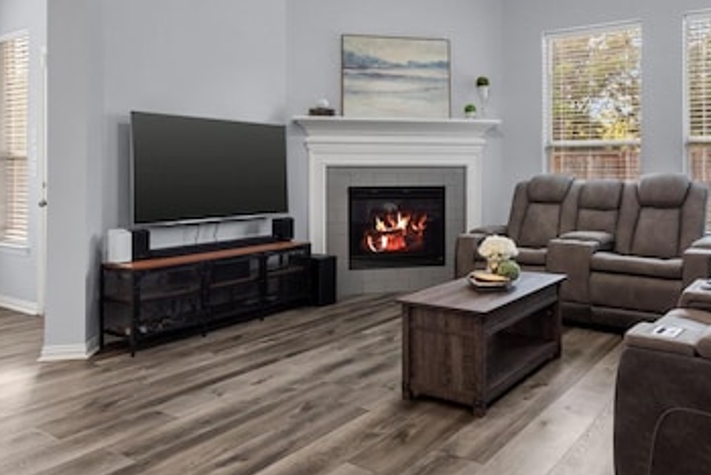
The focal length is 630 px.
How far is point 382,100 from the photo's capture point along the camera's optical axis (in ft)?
18.8

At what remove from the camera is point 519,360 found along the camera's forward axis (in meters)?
3.43

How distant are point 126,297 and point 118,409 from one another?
0.95 meters

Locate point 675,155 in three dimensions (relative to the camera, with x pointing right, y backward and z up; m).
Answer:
(2.89, -5.31, 0.73)

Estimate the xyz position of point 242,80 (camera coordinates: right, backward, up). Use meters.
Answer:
(-0.86, -4.99, 1.24)

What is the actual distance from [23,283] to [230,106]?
2303mm

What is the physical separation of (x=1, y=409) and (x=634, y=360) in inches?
115

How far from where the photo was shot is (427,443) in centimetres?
272

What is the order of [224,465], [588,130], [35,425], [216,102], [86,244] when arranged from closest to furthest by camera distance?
1. [224,465]
2. [35,425]
3. [86,244]
4. [216,102]
5. [588,130]

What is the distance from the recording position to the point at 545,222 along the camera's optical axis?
524 centimetres

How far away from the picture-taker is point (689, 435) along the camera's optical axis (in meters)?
1.89

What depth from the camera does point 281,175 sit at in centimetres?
520

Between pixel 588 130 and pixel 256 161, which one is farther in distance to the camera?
pixel 588 130

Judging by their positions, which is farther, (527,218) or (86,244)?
(527,218)

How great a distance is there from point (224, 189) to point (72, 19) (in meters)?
1.48

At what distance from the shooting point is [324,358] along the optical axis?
153 inches

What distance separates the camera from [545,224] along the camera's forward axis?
5230 mm

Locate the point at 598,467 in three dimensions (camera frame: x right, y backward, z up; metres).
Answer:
(0.94, -2.42, -0.88)

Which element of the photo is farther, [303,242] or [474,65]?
[474,65]

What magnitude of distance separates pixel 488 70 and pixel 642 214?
2.35 m

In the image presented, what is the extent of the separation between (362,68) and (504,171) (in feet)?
6.21

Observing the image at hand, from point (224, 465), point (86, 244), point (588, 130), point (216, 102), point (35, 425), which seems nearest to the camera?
point (224, 465)

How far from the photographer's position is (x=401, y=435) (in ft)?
9.19
